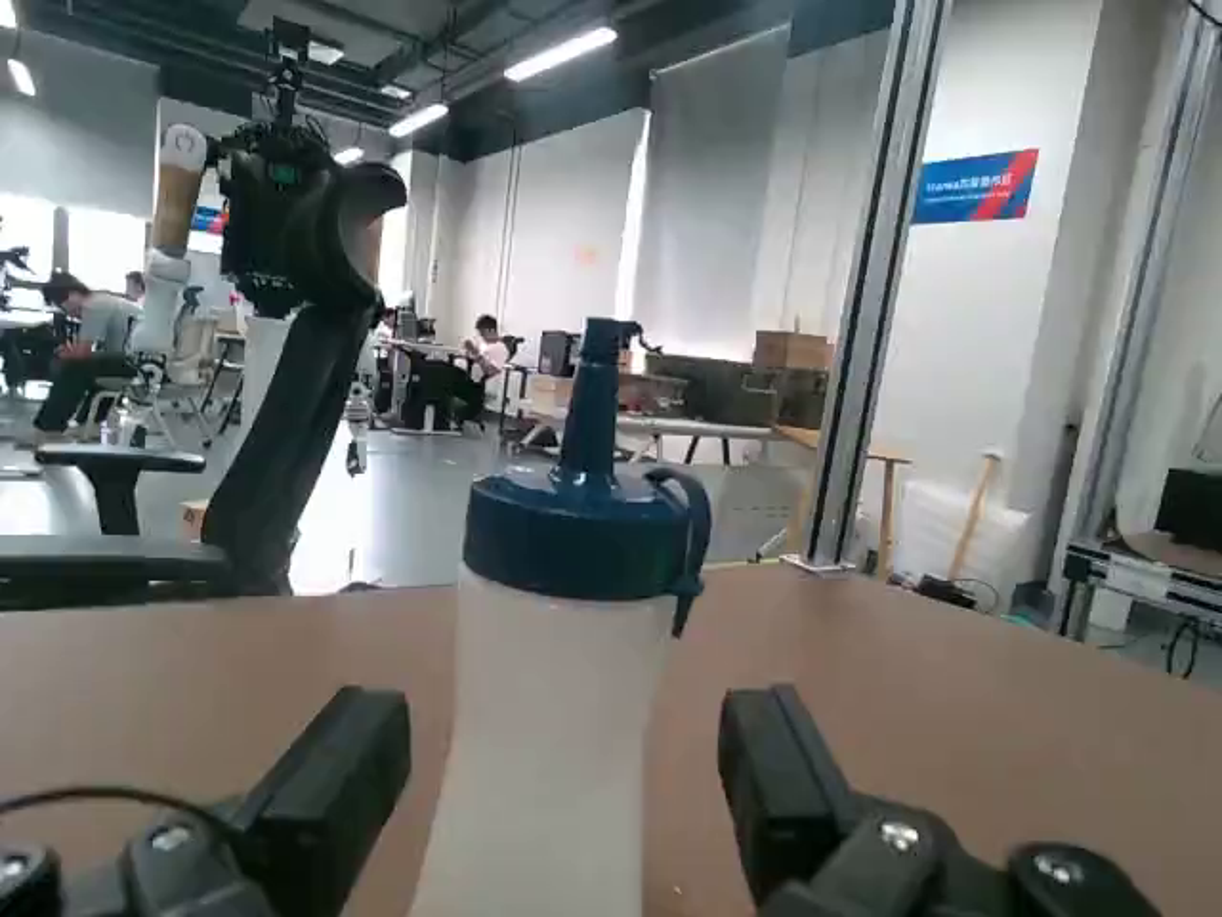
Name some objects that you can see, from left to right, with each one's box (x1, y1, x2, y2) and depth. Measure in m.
black office chair: [0, 164, 407, 609]; 0.937 m
ceiling light: [307, 40, 344, 67]; 6.142 m
ceiling light: [390, 103, 449, 138]; 6.345 m
cardboard box: [527, 374, 575, 409]; 2.557 m
cardboard box: [754, 331, 834, 371]; 3.144 m
wooden stool: [775, 426, 913, 581]; 2.620 m
blue red wall sign: [913, 149, 1039, 224]; 3.405 m

